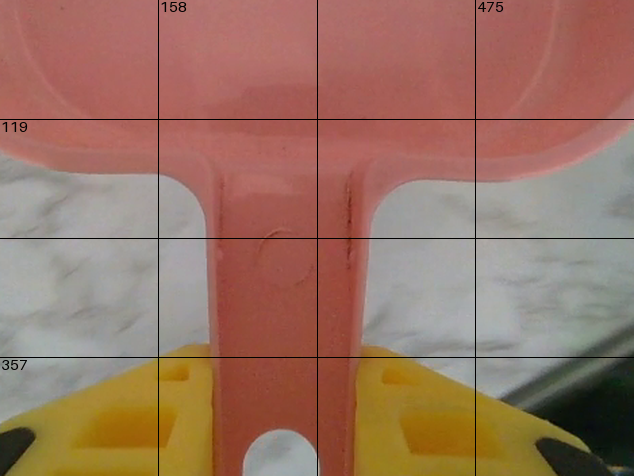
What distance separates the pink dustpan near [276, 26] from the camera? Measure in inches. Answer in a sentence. The depth of the pink dustpan near [276, 26] is 4.6 in.
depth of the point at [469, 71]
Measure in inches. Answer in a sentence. The distance between the lens and the point at [469, 71] is 4.7 in.
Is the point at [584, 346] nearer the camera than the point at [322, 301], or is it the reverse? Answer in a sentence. Of the two, the point at [584, 346] and the point at [322, 301], the one nearest the camera is the point at [322, 301].
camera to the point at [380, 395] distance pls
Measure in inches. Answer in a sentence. The depth of the point at [380, 395] is 3.1 in.
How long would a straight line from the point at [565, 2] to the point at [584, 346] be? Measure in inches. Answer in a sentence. A string stretched from the point at [565, 2] to the point at [584, 346] would measure 16.2 in.
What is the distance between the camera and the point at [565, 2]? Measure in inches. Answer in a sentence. The point at [565, 2] appears at a camera distance of 4.6 in.
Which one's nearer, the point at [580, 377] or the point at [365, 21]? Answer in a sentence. Comparing the point at [580, 377] and the point at [365, 21], the smaller distance from the camera belongs to the point at [365, 21].
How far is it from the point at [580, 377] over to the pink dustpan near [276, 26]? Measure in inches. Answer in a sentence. A string stretched from the point at [580, 377] to the pink dustpan near [276, 26] would measure 17.2 in.
